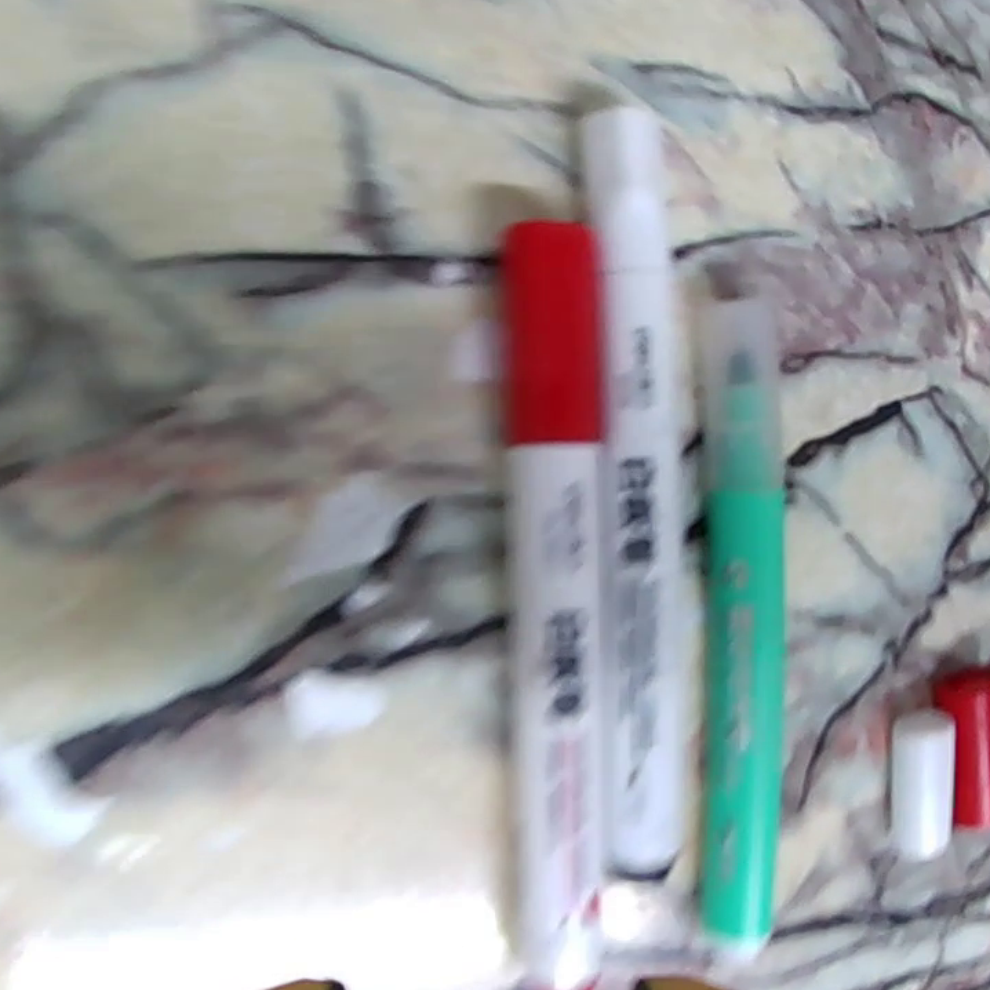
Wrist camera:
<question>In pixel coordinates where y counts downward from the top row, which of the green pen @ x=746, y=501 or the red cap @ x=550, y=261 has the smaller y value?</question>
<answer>the red cap</answer>
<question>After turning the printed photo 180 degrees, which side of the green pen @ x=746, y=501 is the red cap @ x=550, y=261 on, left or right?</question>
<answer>right</answer>
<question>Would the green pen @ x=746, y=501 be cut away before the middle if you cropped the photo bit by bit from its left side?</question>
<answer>no</answer>
